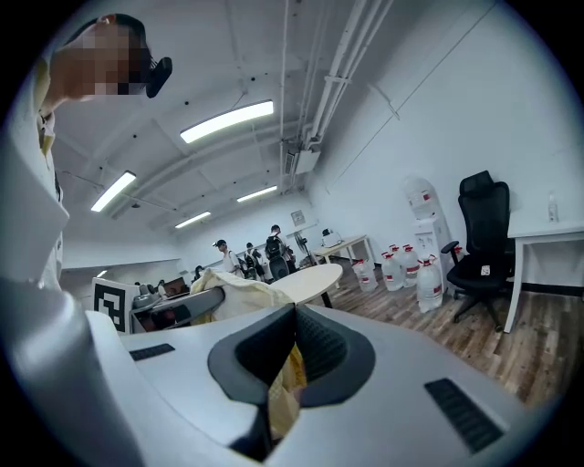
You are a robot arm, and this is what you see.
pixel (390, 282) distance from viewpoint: 1825 millimeters
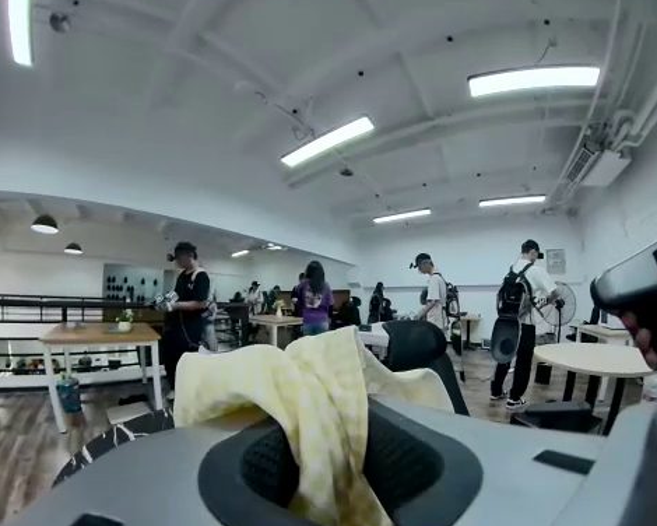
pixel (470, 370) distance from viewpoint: 3005 millimeters
